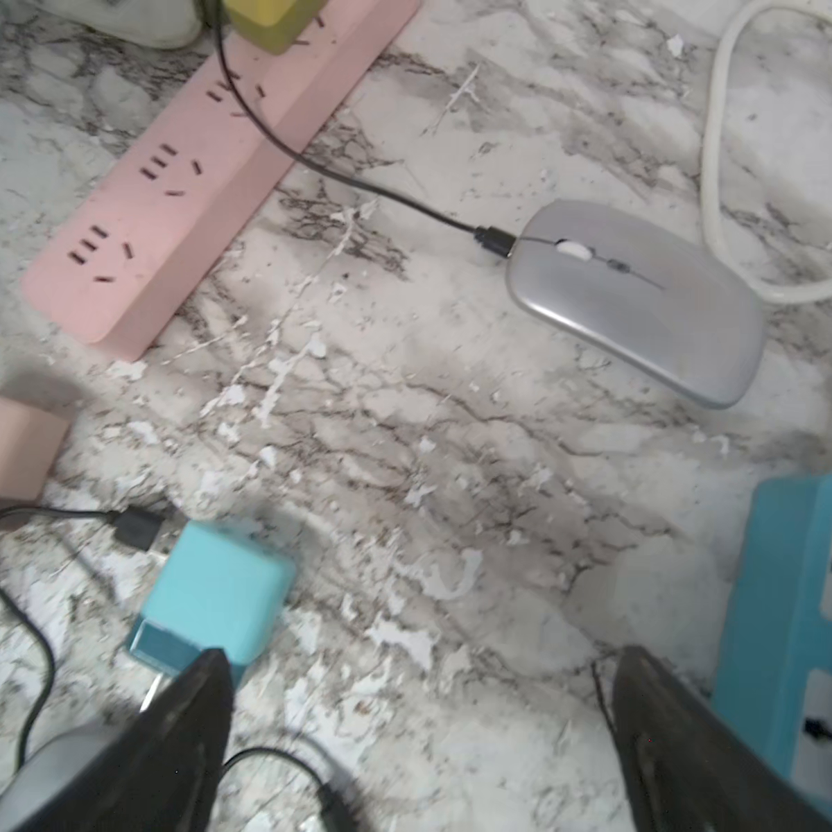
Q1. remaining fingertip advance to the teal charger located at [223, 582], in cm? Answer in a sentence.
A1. The approach-axis offset between the TCP and the teal charger located at [223, 582] is 5.5 centimeters.

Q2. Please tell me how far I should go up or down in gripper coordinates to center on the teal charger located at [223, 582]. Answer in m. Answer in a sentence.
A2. The gripper's vertical error to the teal charger located at [223, 582], expressed in its own frame, is 0.031 meters down.

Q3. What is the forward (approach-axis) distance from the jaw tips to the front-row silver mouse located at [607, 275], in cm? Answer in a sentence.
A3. Along where the gripper points, the separation between its tips and the front-row silver mouse located at [607, 275] is 13.1 centimeters.

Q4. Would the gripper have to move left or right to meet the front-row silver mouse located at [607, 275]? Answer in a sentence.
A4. In the photo, the front-row silver mouse located at [607, 275] is found to the right of the gripper.

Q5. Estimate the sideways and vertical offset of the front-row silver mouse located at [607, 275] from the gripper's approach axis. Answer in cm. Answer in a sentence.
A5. The in-plane displacement from the gripper axis to the front-row silver mouse located at [607, 275] amounts to 7.9 centimeters right and 5.0 centimeters up.

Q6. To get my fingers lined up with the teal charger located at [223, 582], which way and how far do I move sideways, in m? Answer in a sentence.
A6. For the fingers to line up with the teal charger located at [223, 582], the hand should shift 0.064 meters left.

